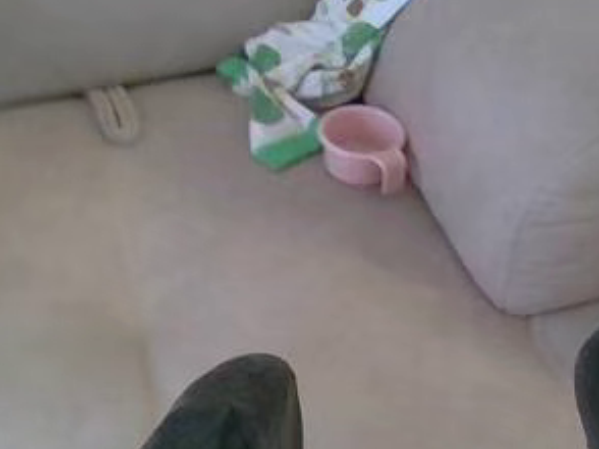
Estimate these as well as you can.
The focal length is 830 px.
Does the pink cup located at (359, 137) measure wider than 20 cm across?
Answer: no
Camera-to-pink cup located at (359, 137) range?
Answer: 75.0 cm
